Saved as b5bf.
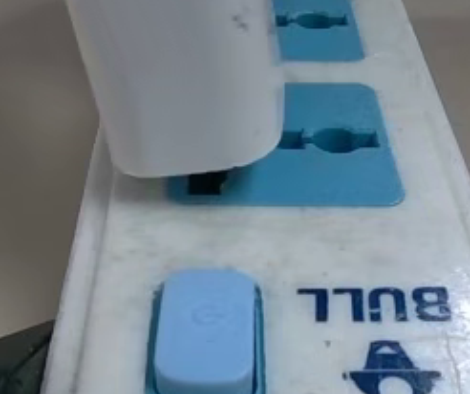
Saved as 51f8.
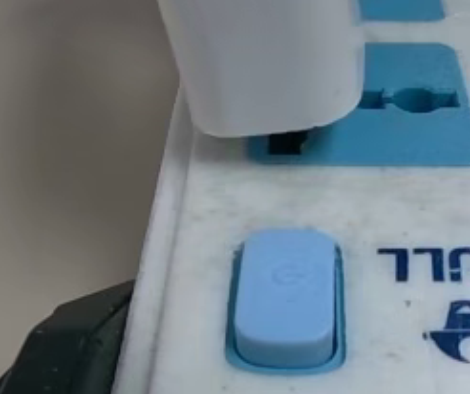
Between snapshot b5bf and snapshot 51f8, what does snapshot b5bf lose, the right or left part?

Left

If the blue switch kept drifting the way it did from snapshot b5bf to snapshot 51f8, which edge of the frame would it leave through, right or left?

Right

